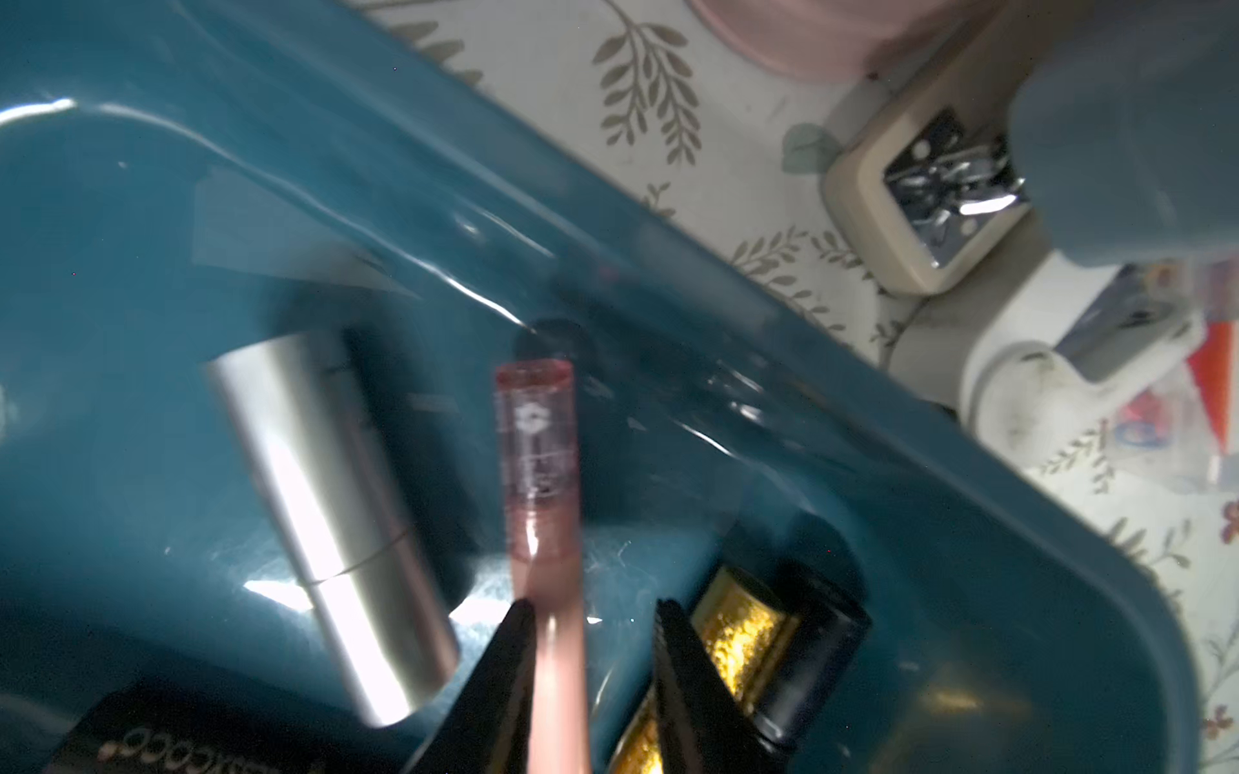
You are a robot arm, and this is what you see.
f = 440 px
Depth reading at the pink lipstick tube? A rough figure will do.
9 centimeters
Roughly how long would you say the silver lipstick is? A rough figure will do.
8 centimeters
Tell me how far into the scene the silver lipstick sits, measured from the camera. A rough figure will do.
8 centimeters
